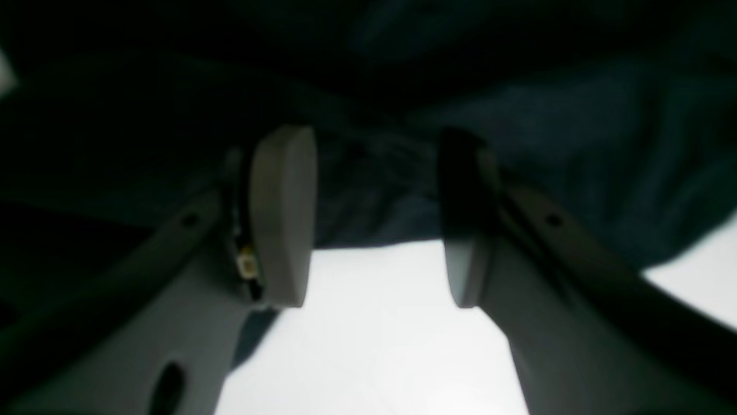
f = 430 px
Prompt: So how far away from us is the surface at (369, 368) in this picture, in centimeters? Reply in plain English.
Response: The surface at (369, 368) is at a depth of 17.9 centimetres.

Prompt: what depth is the surface at (607, 14) at
Use centimeters. Reply in plain English.
Response: The surface at (607, 14) appears at a camera distance of 18.0 centimetres.

Prompt: What's the depth of the surface at (325, 327) in this frame, in centimeters? Reply in plain English.
Response: Looking through the camera, the surface at (325, 327) is about 17.8 centimetres away.

Prompt: Compute the depth of the surface at (343, 371) in camera coordinates. Use centimeters. Reply in plain English.
Response: The surface at (343, 371) appears at a camera distance of 17.8 centimetres.

